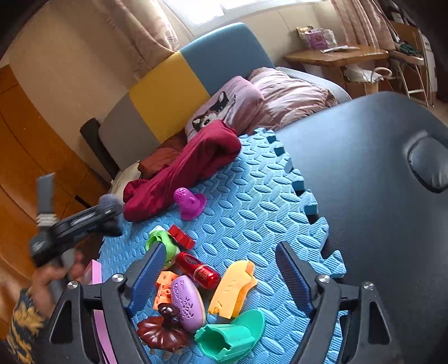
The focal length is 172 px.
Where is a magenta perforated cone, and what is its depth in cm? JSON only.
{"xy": [189, 205], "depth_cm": 28.2}
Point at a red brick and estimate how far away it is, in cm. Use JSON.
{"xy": [181, 238], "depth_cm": 23.0}
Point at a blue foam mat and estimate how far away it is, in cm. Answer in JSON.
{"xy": [251, 196], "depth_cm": 25.3}
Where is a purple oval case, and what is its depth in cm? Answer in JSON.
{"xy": [188, 302], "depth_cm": 16.2}
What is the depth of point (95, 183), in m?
1.26
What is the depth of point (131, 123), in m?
0.84
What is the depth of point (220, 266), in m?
0.21
